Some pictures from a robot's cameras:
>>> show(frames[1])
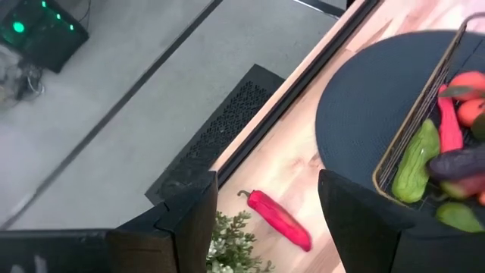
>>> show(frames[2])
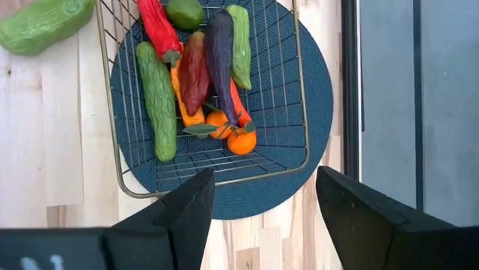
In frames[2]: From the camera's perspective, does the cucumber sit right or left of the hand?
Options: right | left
left
